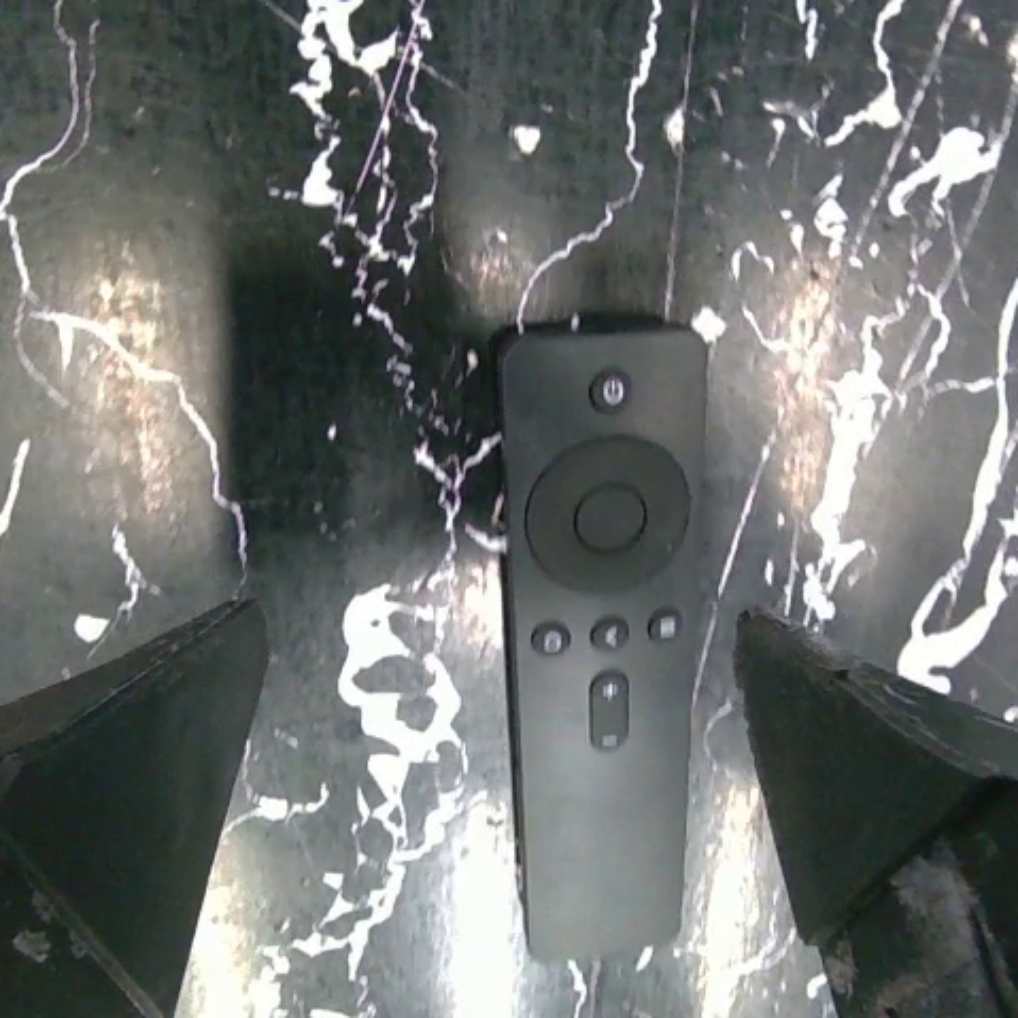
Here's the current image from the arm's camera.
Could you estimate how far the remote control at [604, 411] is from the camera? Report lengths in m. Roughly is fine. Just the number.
0.15

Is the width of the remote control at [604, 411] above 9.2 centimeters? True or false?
false

